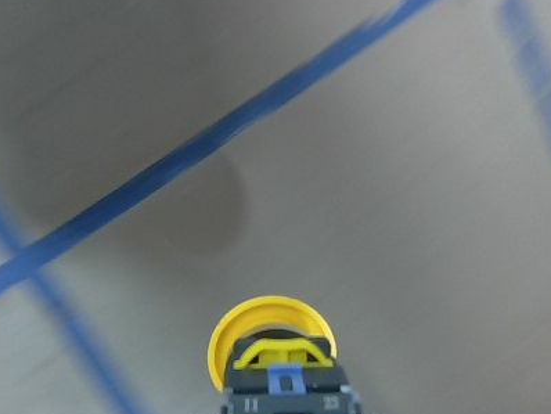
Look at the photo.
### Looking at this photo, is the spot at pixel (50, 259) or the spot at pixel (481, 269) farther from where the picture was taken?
It's the spot at pixel (481, 269).

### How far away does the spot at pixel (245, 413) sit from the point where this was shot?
The depth is 0.129m.

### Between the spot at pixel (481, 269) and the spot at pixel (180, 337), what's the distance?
Just about 0.138m.

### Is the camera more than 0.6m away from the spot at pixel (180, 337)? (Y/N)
N

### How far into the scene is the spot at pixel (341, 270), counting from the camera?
Maybe 0.280m.

